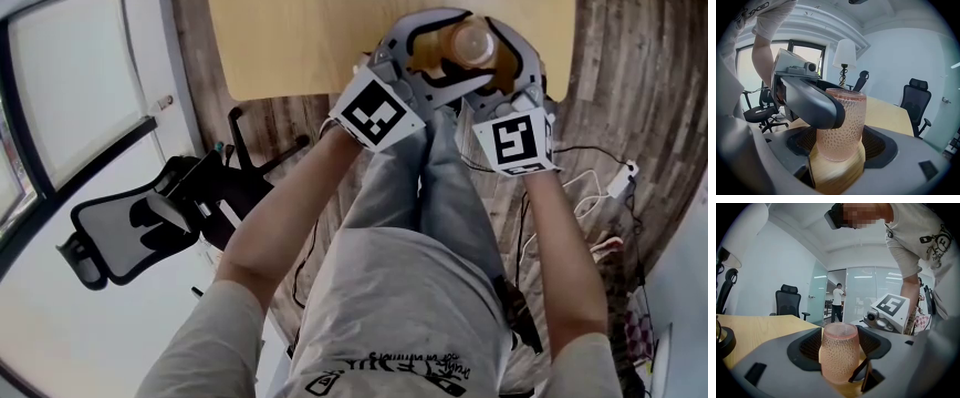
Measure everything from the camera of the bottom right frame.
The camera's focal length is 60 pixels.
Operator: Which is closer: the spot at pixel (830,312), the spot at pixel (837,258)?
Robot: Going with the spot at pixel (837,258).
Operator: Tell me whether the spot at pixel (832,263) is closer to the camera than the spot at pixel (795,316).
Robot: No
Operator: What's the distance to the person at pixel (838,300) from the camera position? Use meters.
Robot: The depth is 2.10 m.
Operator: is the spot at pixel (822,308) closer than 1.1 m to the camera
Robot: No
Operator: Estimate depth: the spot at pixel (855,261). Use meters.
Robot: It's roughly 2.03 m from the lens.
